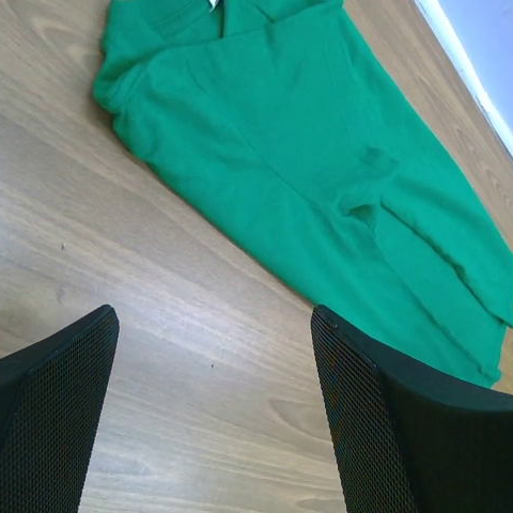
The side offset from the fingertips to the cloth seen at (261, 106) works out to 30 millimeters right.
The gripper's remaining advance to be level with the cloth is 204 millimeters.
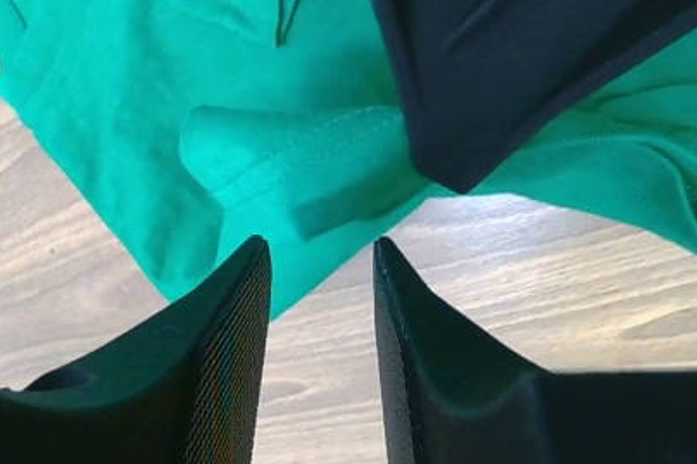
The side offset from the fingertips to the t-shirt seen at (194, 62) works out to 52 millimeters left.
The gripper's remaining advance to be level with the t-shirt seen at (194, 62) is 114 millimeters.
